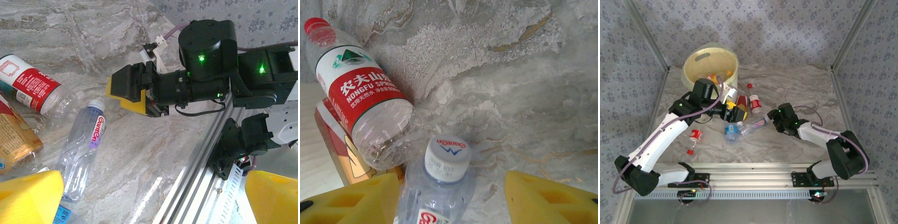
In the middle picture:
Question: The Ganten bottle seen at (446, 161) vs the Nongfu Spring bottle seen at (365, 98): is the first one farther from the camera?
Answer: No

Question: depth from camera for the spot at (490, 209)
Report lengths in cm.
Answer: The spot at (490, 209) sits about 15.3 cm away.

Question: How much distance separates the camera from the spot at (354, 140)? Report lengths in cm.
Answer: Roughly 15.9 cm from the viewpoint.

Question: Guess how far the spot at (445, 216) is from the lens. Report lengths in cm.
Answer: It's 12.4 cm away.

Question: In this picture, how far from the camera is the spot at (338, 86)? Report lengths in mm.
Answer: About 165 mm.

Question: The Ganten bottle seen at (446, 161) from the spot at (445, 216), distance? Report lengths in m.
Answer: Close to 0.041 m.

